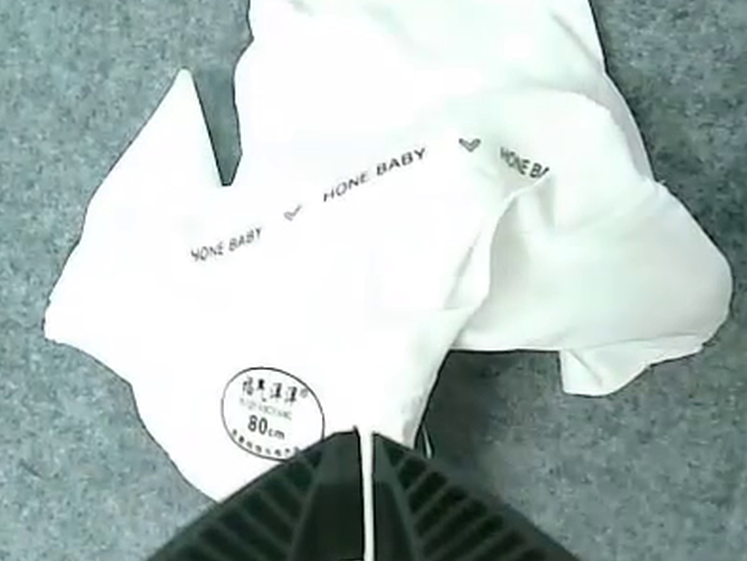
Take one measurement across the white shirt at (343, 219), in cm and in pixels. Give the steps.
Physical size ≈ 18.1 cm
Endpoints: (44, 326), (632, 116)
Size in pixels = sqrt((632 - 44)^2 + (326 - 116)^2) = 624 px
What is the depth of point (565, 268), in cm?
22.0
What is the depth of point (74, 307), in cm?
24.8
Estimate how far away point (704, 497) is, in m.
0.252
